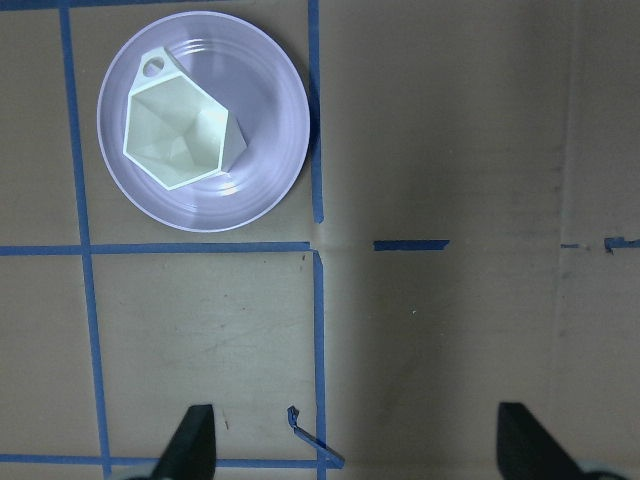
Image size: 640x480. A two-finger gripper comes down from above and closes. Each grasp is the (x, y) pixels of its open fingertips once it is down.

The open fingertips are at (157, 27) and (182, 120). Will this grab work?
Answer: Yes

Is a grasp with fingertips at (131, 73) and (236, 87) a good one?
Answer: Yes

